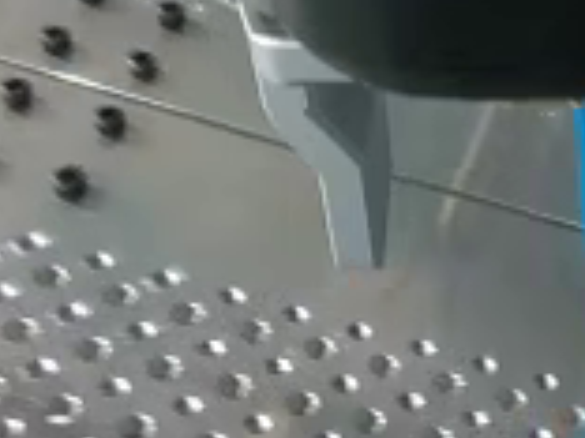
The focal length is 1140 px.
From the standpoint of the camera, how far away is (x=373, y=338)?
0.35m

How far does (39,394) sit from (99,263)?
49 mm

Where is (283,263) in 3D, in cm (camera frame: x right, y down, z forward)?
(-0.3, 1.4, 36.3)

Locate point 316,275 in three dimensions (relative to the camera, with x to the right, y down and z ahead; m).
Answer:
(0.008, 0.018, 0.362)

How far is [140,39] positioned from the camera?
0.42 meters

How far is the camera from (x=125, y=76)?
409 mm

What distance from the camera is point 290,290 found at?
356mm

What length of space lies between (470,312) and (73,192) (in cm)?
12.8

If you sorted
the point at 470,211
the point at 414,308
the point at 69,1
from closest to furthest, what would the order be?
the point at 414,308 → the point at 470,211 → the point at 69,1

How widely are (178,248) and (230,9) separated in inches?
4.76

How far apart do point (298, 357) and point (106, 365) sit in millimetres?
53

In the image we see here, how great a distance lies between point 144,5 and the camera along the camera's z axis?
0.44 meters

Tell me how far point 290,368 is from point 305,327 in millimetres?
15

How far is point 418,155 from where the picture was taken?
0.40 metres

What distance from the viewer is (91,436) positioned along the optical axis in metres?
0.32

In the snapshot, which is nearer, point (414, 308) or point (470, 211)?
point (414, 308)

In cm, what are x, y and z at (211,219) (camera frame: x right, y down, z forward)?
(-2.5, 0.0, 37.1)

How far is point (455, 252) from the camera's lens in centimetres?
37.6

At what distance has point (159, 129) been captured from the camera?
394mm

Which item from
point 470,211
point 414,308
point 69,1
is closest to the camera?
point 414,308

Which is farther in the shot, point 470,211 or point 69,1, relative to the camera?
point 69,1
